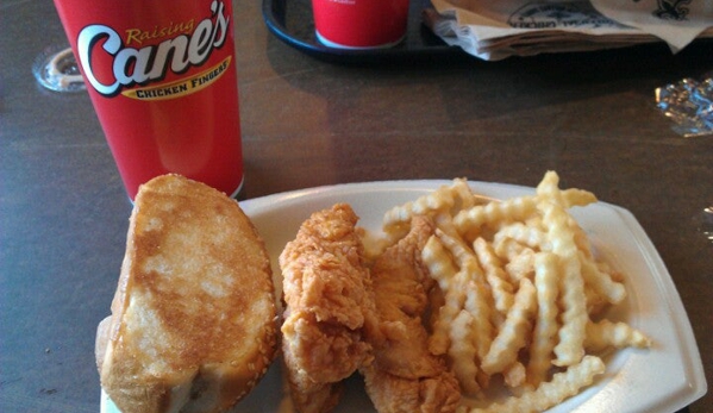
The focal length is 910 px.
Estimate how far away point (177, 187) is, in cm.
47.0
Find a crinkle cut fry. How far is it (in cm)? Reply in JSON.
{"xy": [567, 282], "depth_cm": 43.0}
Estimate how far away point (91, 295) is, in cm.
51.6
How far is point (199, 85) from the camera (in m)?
0.468
